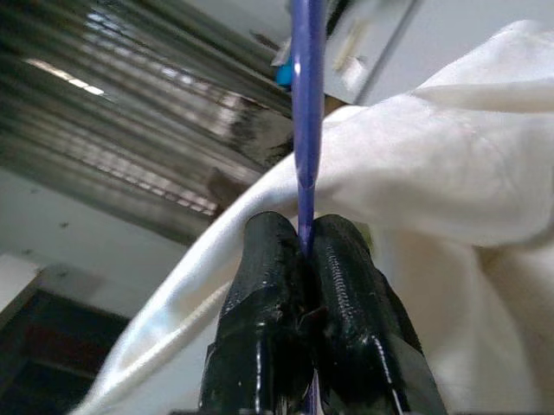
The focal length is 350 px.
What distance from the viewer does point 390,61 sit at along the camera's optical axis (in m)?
0.595

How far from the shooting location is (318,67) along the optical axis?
0.224 feet

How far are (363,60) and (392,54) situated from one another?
12.9 centimetres

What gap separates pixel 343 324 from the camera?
2.36 inches

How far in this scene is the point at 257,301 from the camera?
0.062 m

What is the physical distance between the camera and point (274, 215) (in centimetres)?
8.9

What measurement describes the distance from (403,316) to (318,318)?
0.050ft

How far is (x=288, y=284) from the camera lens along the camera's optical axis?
0.215 feet

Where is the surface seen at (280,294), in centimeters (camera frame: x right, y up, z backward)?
(0.1, -1.6, -6.2)

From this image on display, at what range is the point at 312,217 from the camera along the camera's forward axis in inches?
3.50

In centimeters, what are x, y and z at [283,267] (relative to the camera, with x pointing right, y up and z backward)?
(0.2, -1.2, -6.9)

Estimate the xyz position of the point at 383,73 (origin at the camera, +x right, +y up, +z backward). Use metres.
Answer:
(0.188, 0.234, -0.607)

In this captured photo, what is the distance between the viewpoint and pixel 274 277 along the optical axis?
6.6 cm

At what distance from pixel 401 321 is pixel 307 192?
3.6cm

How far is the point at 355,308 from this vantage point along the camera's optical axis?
0.199ft
